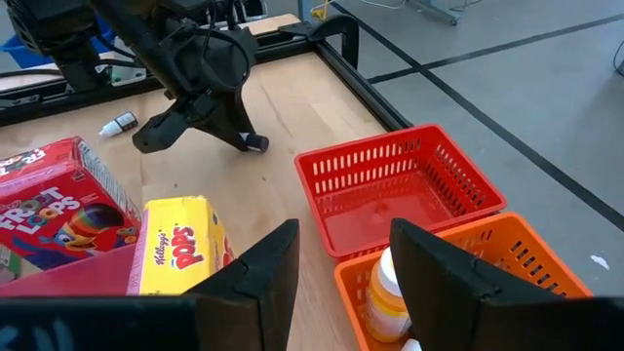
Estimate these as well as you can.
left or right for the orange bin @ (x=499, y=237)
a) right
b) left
a
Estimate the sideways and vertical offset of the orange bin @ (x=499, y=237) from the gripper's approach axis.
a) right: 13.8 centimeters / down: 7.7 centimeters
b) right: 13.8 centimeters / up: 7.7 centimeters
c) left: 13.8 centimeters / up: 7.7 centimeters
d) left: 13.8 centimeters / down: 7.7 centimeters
a
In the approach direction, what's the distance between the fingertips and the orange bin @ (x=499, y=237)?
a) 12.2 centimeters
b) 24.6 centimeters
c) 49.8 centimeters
a
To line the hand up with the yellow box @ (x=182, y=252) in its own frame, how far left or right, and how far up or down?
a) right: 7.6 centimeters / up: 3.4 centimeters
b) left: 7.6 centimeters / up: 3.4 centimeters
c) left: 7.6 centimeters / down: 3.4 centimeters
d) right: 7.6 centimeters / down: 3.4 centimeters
c
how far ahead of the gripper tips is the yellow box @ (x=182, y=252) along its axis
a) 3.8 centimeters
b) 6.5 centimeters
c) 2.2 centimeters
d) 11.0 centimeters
a
